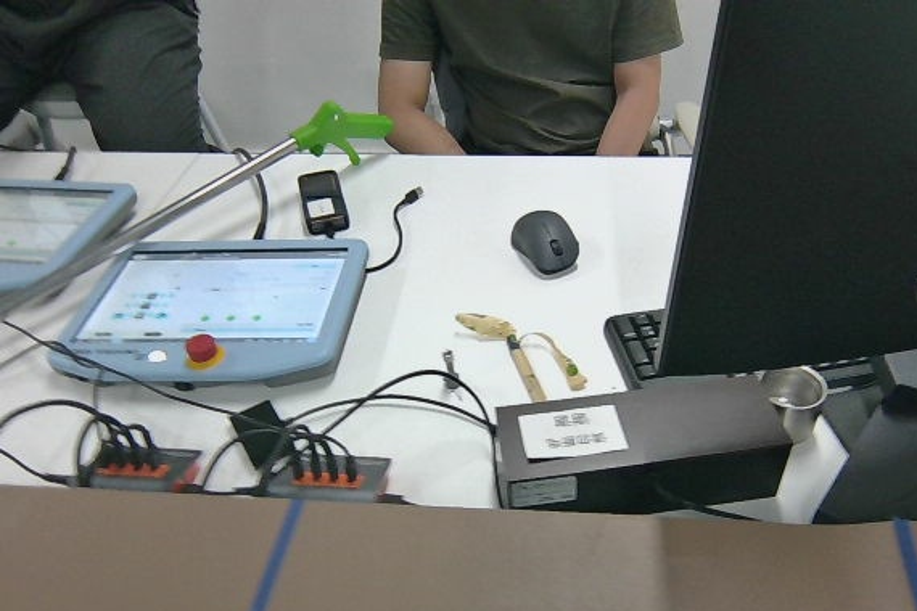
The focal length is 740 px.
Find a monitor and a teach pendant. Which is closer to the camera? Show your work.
Monitor: at (869, 179), depth: about 43.1 cm
Teach pendant: at (209, 306), depth: about 79.6 cm
Compare the depths: 43.1 < 79.6
Closer to the camera: monitor
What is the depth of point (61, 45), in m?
1.31
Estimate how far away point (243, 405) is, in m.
0.72
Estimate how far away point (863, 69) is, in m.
0.38
